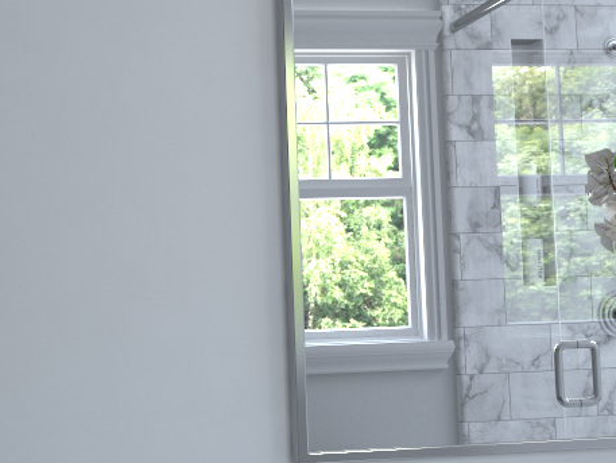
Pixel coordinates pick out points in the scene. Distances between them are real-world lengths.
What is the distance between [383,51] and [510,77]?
203 millimetres

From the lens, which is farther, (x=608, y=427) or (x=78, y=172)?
(x=608, y=427)

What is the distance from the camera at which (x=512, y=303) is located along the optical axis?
1830mm

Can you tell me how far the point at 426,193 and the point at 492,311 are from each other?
7.9 inches

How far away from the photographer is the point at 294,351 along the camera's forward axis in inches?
68.7

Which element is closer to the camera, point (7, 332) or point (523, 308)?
point (7, 332)

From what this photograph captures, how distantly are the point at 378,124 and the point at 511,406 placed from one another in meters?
0.46

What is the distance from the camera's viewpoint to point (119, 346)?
1713 mm

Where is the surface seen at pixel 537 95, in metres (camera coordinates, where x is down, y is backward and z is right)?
(-0.21, -1.85, 0.35)

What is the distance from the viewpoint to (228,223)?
176cm

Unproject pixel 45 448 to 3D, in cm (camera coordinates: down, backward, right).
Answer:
(31, -168, -37)

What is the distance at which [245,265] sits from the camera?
1.76 m

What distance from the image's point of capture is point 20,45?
1.70m

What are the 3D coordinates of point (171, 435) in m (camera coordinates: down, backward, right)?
(0.29, -1.73, -0.20)

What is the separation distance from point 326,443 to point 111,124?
0.56 meters

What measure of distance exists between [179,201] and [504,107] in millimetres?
517

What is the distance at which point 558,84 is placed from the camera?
1.86 meters

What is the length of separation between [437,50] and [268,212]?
36 cm

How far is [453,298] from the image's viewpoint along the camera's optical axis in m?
1.81

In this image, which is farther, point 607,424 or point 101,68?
point 607,424

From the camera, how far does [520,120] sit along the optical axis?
1.85m
